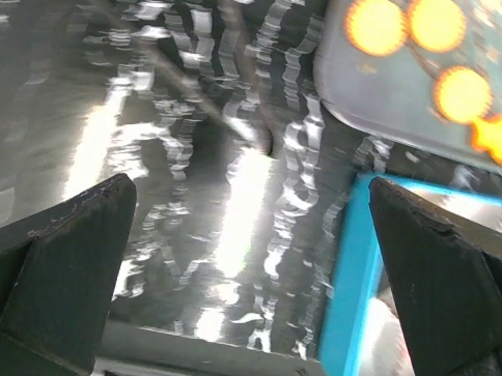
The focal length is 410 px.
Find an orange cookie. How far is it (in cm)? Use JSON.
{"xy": [374, 20], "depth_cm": 33.4}
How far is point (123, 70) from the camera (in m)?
0.314
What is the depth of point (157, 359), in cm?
32.6
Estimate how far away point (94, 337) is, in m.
0.112
